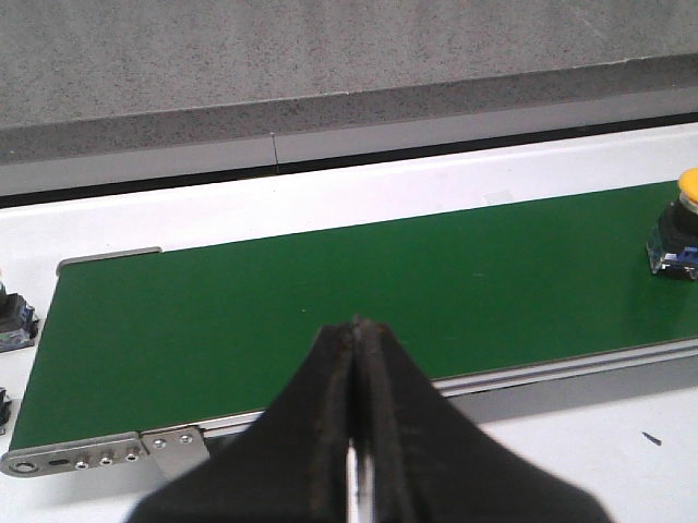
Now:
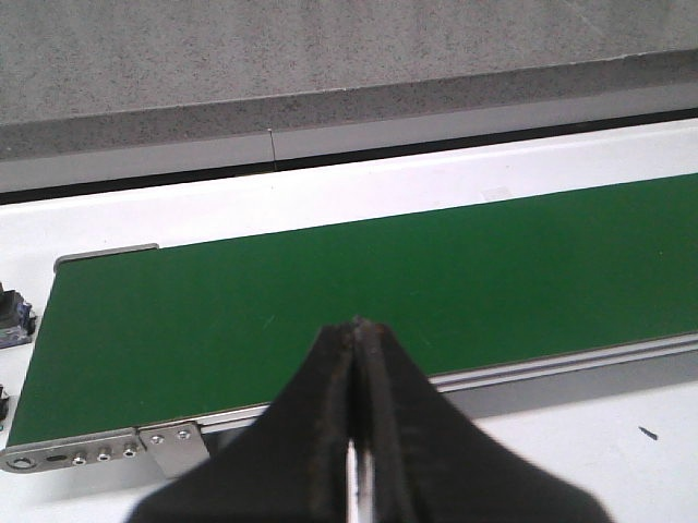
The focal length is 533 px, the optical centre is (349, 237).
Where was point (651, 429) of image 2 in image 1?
[654, 435]
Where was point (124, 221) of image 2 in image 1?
[127, 224]
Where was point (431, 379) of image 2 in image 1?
[431, 382]
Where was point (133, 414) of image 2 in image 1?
[135, 418]
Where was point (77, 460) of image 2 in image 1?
[80, 464]
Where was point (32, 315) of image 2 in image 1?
[34, 318]
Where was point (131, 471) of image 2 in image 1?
[134, 475]
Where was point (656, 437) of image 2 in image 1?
[659, 442]
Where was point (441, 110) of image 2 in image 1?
[443, 114]
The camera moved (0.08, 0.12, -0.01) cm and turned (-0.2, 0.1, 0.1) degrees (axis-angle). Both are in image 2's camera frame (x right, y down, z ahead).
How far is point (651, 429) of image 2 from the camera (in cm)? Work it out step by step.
In image 1: (654, 435)
Lens distortion: small
With the camera's turn undone = (654, 435) rotated by (0.2, -0.1, -0.1) degrees = (653, 432)
Shift in y = 432 - 429 = 3 px, too small to triangulate
Estimated depth ≈ 37.6 cm
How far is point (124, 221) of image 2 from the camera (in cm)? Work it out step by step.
In image 1: (127, 224)
Lens distortion: small
With the camera's turn undone = (127, 224) rotated by (0.2, -0.1, -0.1) degrees = (126, 223)
Shift in x = 126 - 124 = 2 px, too small to triangulate
Estimated depth ≈ 54.4 cm
